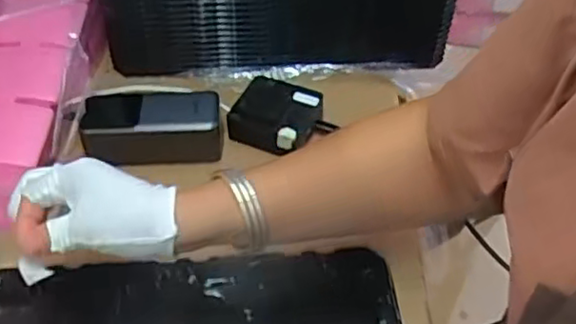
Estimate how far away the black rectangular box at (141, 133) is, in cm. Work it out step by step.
Edges: (78, 130), (222, 125)
Physical span ≈ 14.2 cm
Span in the image = √((222 − 78)² + (130 − 125)²) = 144 px
Focal length ≈ 640 px
Depth = focal length × physical span / span in the image = 640 × 14.2 / 144 = 63.1 cm
